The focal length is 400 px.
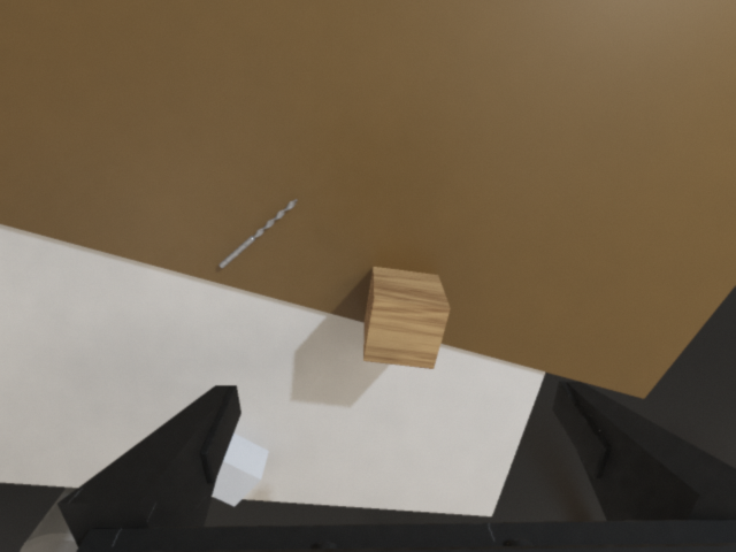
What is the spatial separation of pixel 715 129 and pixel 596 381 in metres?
0.150

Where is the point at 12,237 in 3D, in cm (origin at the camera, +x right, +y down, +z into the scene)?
(-18.9, -2.0, 21.2)

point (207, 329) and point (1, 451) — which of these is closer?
point (207, 329)

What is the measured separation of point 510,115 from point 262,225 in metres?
0.131

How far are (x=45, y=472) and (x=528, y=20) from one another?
0.411m

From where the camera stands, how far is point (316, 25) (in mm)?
168

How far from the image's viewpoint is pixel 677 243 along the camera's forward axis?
210mm

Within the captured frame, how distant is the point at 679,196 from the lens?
0.654ft

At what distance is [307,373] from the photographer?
251 millimetres

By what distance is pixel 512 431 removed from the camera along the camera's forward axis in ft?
0.893

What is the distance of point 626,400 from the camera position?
1.425m

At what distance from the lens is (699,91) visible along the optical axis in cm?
17.9

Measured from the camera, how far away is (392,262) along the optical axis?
21.5 centimetres

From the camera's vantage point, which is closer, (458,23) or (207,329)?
(458,23)

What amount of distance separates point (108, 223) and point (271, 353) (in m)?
0.112

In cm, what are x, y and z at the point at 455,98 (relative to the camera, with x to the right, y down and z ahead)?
(4.0, -8.0, 18.0)
